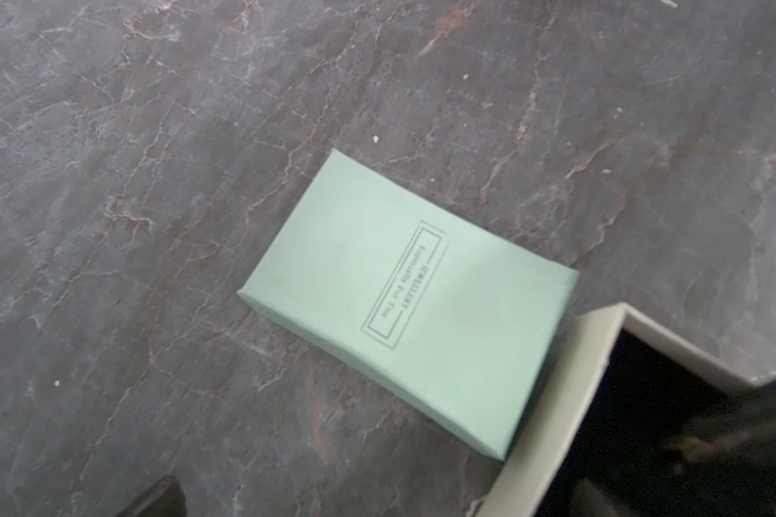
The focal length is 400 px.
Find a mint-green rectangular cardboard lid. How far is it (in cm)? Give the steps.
Pixel: (437, 306)
Endpoints: (277, 235), (539, 367)
Apparent span = √((539 − 277)² + (367 − 235)²) = 293 px
Real span ≈ 7.9 cm
Distance = focal length × real span / apparent span = 400 × 7.9 / 293 = 10.8 cm
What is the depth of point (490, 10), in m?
0.18
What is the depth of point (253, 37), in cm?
17.9
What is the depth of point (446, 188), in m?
0.15
